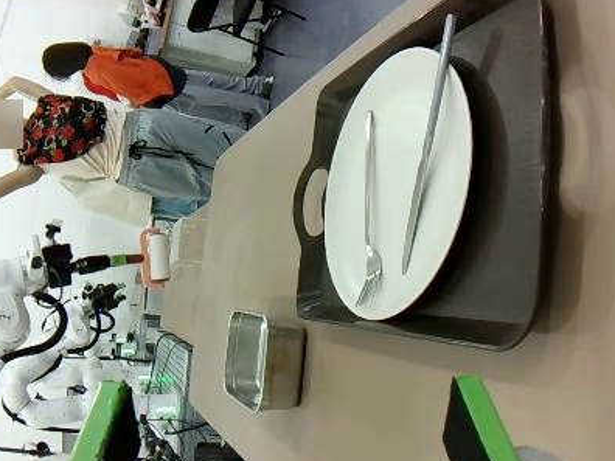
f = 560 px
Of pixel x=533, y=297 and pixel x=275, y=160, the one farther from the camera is pixel x=275, y=160.
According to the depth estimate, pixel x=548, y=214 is 35.5 centimeters from the camera.
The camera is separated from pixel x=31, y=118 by 192.1 centimeters.
